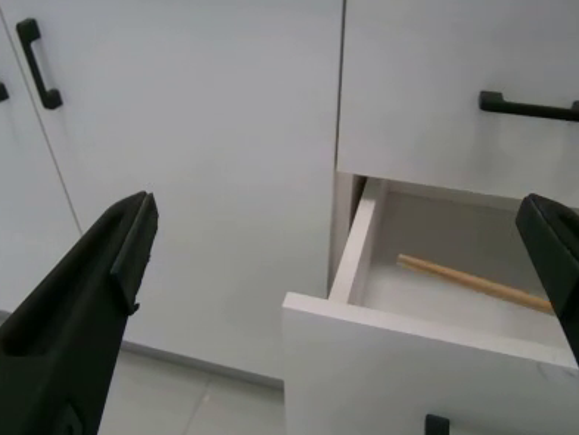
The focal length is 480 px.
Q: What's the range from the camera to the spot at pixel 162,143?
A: 597 mm
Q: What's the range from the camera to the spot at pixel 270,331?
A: 739 mm
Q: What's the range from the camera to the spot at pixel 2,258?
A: 833 mm
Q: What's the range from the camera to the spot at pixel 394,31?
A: 448 mm
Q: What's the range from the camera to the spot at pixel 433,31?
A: 439 mm
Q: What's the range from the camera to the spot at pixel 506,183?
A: 499 mm
